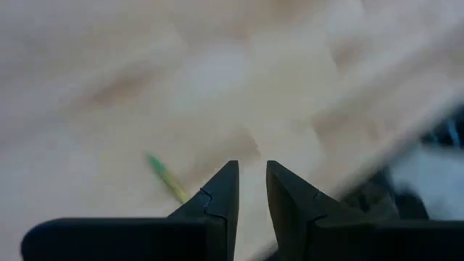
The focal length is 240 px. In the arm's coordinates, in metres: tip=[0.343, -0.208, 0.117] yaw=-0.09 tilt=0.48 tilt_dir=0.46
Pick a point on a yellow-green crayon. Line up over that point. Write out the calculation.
Yellow-green crayon: at (165, 177)
Where the gripper would land: (194, 142)
Gap right in the image ≈ -0.026 m
Gap up in the image ≈ -0.030 m
Image right, in the arm's axes = (cos(yaw), sin(yaw)) = (cos(-0.09), sin(-0.09)) = (0.996, -0.090)
Image up, in the arm's axes = (-sin(yaw), cos(yaw)) = (0.090, 0.996)
Move = gap right × image right + gap up × image up = -0.026 × (0.996, -0.090) + (-0.030) × (0.090, 0.996) = (-0.029, -0.028) m
Target = tip + move = (0.343, -0.208) + (-0.029, -0.028) = (0.314, -0.236) m
Distance to move = √((-0.029)² + (-0.028)²) = 0.040 m
Lined up to begin with (within 0.02 m)? 0.040 ≥ 0.02, so no
